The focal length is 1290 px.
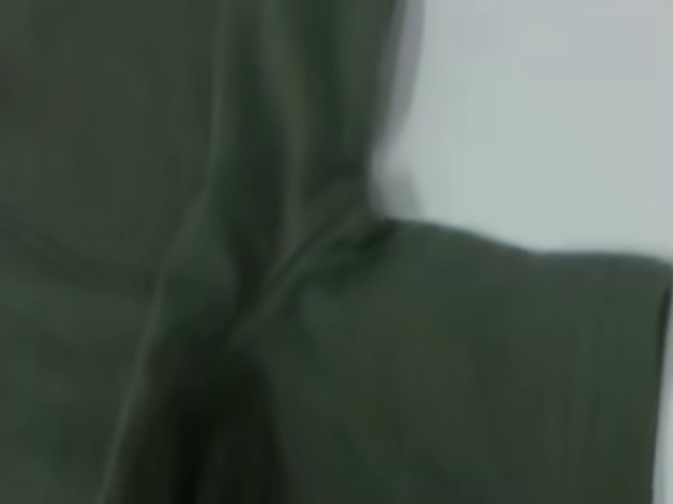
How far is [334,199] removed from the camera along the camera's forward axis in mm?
350

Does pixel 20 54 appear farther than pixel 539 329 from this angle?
Yes

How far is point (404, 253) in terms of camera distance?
33.8 centimetres

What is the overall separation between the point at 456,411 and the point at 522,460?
0.022 meters

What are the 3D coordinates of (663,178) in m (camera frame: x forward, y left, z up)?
(0.314, -0.080, 0.018)

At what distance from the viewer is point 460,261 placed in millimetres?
330

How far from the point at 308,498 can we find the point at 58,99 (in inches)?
6.78

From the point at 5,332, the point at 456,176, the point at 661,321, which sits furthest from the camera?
the point at 5,332

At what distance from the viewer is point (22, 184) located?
16.52 inches

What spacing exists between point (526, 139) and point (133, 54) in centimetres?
14.3

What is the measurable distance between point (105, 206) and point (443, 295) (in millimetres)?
122

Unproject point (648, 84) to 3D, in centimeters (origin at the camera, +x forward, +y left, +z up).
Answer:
(32.6, -7.9, 4.2)

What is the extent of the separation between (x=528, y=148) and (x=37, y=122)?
6.80 inches

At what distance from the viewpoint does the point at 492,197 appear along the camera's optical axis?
0.335 m

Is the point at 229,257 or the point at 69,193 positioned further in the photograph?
the point at 69,193

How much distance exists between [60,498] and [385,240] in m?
0.116

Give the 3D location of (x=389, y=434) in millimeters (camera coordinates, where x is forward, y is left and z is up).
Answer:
(321, -13, -46)

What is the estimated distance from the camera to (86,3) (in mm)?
437

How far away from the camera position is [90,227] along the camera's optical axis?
39.8 centimetres

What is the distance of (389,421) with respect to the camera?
322 millimetres

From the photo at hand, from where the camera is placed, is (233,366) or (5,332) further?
(5,332)

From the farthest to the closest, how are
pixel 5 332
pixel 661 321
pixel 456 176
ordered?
1. pixel 5 332
2. pixel 456 176
3. pixel 661 321

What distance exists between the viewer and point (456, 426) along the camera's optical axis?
12.33 inches
